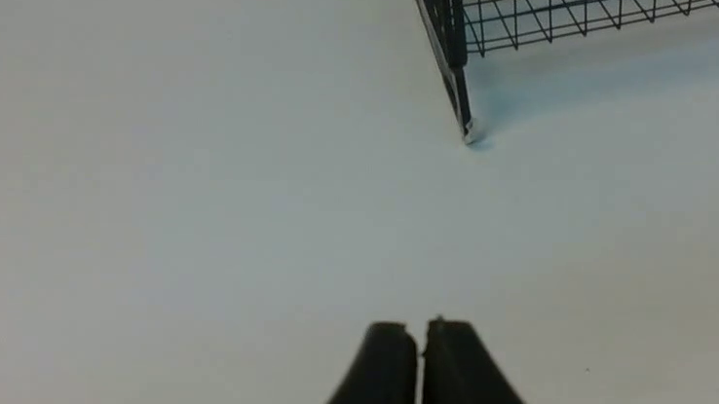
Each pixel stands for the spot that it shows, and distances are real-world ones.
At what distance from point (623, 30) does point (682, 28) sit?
0.088 feet

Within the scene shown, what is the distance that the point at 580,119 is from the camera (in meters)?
0.362

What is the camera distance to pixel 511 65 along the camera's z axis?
39.5 centimetres

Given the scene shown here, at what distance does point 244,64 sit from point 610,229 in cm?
19.7

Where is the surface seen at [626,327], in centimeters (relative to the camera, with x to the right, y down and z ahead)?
(8.7, 4.1, 28.5)

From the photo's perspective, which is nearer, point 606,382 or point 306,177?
point 606,382

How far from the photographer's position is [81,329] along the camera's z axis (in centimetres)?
31.6

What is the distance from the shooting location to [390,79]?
1.310 ft

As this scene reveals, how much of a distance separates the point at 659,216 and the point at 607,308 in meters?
0.048

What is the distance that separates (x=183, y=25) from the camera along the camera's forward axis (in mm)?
456

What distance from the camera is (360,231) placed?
0.333 meters

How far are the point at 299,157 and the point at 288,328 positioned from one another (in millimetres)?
89

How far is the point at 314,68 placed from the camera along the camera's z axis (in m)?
0.413

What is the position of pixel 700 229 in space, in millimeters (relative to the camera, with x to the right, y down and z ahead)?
(122, 10, 311)

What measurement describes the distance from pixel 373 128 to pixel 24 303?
152mm

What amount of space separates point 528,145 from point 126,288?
16.5 cm

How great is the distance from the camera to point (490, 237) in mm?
321

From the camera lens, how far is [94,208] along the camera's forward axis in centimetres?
36.2

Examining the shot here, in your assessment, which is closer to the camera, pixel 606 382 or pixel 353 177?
pixel 606 382

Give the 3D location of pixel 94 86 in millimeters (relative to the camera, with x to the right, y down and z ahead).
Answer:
(-126, -56, 426)

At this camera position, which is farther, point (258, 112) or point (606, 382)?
point (258, 112)
